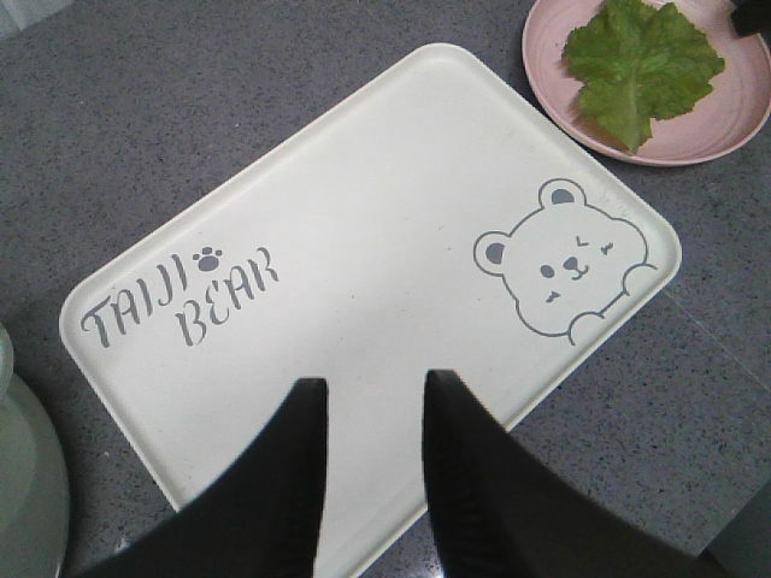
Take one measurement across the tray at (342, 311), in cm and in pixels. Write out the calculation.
Actual size ≈ 38.1 cm
Edges: (160, 485), (545, 119)
Size in pixels = √((545 − 160)² + (485 − 119)²) = 531 px
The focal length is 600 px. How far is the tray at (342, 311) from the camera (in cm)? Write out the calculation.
Distance from the camera = focal length × actual size / size in pixels = 600 × 38.1 / 531 = 43.1 cm
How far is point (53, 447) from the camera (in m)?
0.358
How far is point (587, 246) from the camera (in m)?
0.440
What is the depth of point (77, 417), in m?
0.401
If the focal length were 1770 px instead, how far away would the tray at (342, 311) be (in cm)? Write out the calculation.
Distance from the camera = focal length × actual size / size in pixels = 1770 × 38.1 / 531 = 127.0 cm
